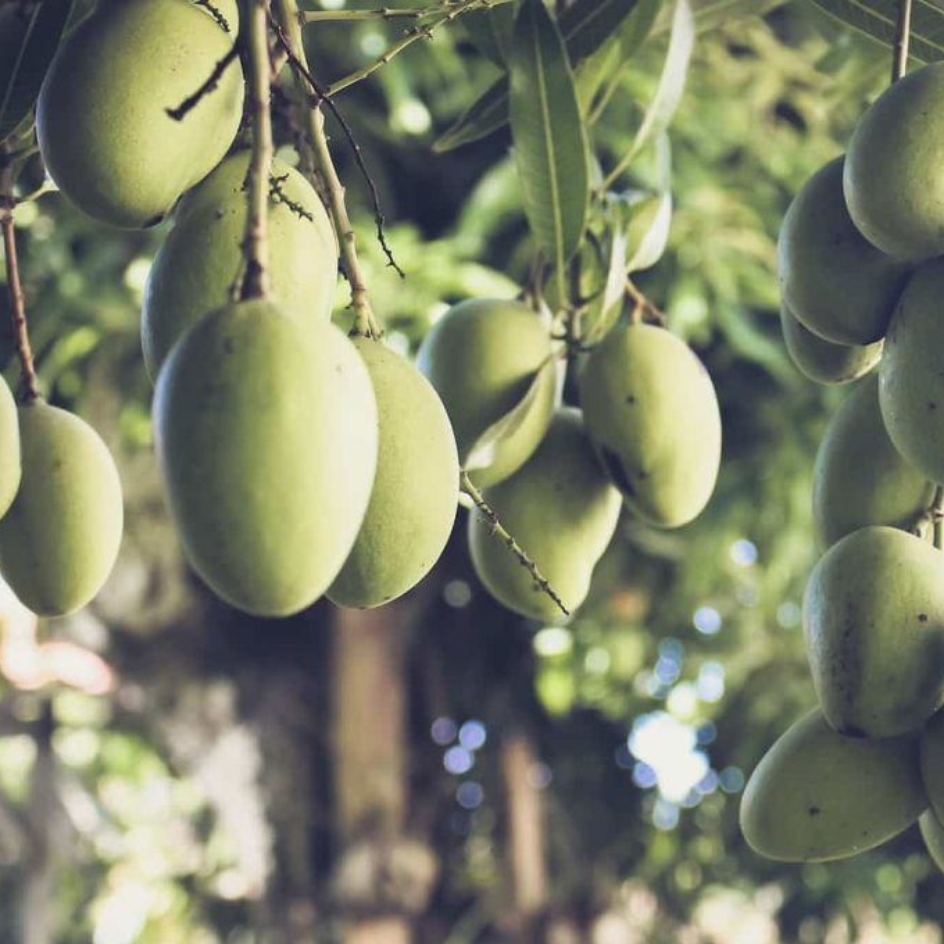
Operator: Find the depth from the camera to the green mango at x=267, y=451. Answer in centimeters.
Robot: 74.7 cm
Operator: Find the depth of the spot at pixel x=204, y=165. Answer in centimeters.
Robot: 89.6 cm
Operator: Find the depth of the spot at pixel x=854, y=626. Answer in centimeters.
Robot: 96.2 cm
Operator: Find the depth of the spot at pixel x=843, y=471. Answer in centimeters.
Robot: 103.0 cm
